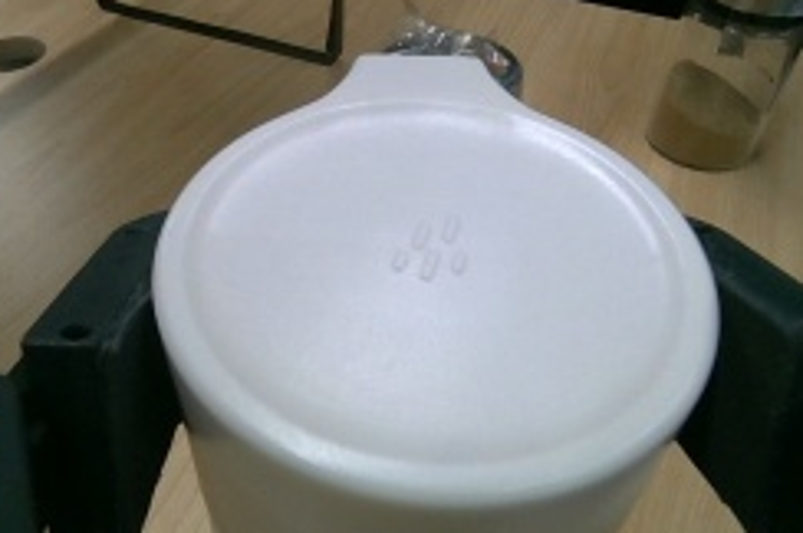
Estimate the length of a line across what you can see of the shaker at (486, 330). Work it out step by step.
Physical size ≈ 5.7 cm
Endpoints: (159, 330), (719, 330)
Apparent size = 719 - 159 = 560 px
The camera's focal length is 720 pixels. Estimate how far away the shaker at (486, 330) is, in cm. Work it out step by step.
Depth = focal length · physical size / apparent size = 720 · 5.7 / 560 = 7.3 cm
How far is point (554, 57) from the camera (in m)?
0.609
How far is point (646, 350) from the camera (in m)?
0.070
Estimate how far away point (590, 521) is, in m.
0.067
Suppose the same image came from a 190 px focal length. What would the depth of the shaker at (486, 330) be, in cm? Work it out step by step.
Depth = focal length · physical size / apparent size = 190 · 5.7 / 560 = 1.9 cm
